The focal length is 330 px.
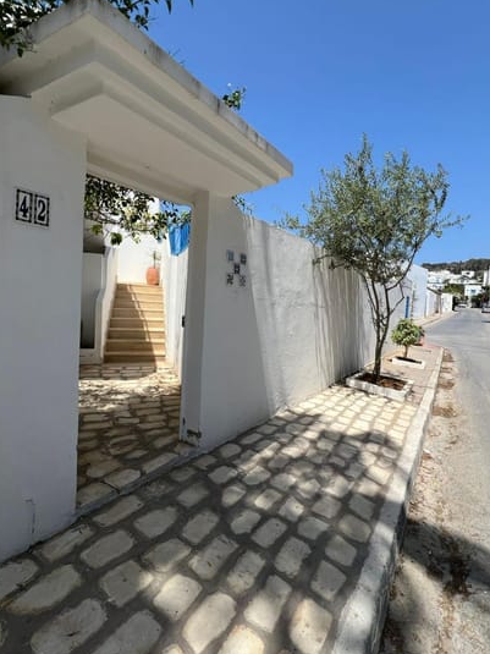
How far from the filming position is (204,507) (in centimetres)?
255

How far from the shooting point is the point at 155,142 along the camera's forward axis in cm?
224

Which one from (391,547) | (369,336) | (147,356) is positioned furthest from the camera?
(369,336)

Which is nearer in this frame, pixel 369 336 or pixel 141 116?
pixel 141 116

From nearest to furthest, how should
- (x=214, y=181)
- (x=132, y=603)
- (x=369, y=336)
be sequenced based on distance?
1. (x=132, y=603)
2. (x=214, y=181)
3. (x=369, y=336)

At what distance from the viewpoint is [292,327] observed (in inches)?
191

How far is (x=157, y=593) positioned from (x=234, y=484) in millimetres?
1109

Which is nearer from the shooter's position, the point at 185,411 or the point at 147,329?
the point at 185,411

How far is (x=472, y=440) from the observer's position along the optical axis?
15.4 ft

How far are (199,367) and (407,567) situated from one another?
7.39ft

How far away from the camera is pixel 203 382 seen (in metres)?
3.36

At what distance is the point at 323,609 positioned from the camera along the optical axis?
1823mm

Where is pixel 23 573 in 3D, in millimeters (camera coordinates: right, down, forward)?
(-1210, 1342, 1895)

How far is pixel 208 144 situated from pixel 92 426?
10.6ft

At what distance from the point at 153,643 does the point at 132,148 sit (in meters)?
2.87

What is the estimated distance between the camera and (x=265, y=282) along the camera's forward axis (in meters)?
4.16

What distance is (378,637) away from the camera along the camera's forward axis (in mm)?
1826

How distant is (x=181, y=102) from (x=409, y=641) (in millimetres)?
3368

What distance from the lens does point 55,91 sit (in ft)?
5.82

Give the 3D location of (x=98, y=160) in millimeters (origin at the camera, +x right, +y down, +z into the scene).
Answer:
(-1144, -1304, 2500)

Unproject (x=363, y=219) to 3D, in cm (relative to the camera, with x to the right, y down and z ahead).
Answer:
(198, -182, 540)

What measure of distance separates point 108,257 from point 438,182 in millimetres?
7112
